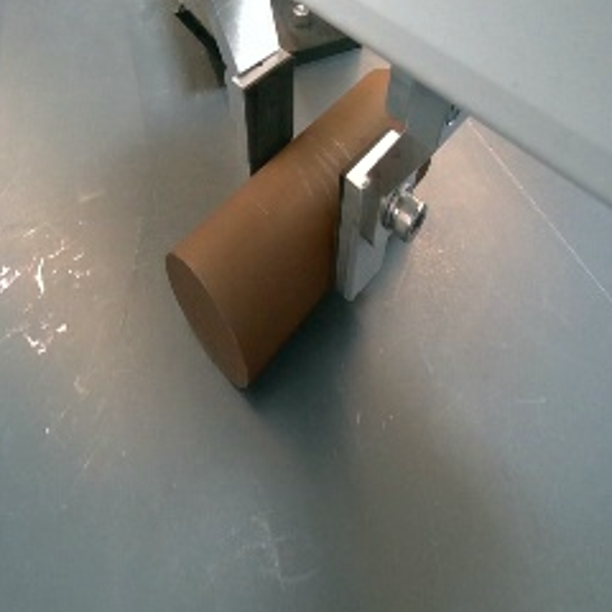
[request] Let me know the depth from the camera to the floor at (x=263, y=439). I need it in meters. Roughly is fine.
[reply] 0.13 m
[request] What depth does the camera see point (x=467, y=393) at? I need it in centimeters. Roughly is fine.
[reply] 14 cm
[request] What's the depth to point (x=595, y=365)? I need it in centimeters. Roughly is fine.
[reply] 14 cm
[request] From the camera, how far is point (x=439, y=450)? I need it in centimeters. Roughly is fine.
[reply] 13 cm
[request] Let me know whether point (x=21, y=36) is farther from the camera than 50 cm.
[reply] no
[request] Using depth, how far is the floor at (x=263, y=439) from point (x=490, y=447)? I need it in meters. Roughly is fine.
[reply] 0.07 m
